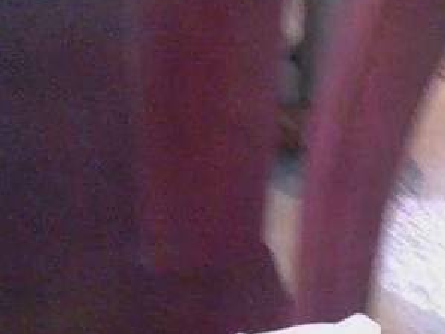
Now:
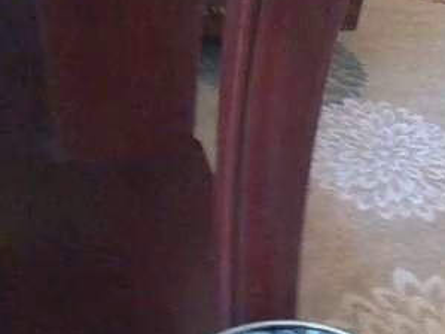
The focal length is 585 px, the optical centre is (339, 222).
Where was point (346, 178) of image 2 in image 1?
[405, 278]
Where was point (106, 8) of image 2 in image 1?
[194, 140]
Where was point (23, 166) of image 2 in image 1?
[116, 274]
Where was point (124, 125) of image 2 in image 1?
[204, 236]
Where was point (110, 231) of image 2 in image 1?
out of view
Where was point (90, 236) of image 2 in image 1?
out of view
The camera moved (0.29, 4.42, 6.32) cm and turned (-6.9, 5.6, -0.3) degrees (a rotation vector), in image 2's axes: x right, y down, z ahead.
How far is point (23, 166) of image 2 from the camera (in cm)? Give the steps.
Match in image 1: (116, 274)
Lens distortion: small
Corrected for the turn = (116, 274) rotated by (6.9, -5.6, 0.3) degrees = (49, 203)
Shift in y = 203 - 166 = 37 px
Pixels from centre = 203 - 222 = -19 px
Depth = (focal length * move down - pixels from centre * move ahead) / shift = (585 * 4.42 - (-19) * 6.32) / 37 = (2585.7 - (-120.08)) / 37 = 2705.78 / 37 = 73.1 cm
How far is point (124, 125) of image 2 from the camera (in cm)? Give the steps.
Match in image 1: (204, 236)
Lens distortion: small
Corrected for the turn = (204, 236) rotated by (6.9, -5.6, 0.3) degrees = (141, 164)
Shift in y = 164 - 125 = 39 px
Pixels from centre = 164 - 222 = -58 px
Depth = (focal length * move down - pixels from centre * move ahead) / shift = (585 * 4.42 - (-58) * 6.32) / 39 = (2585.7 - (-366.56)) / 39 = 2952.26 / 39 = 75.7 cm
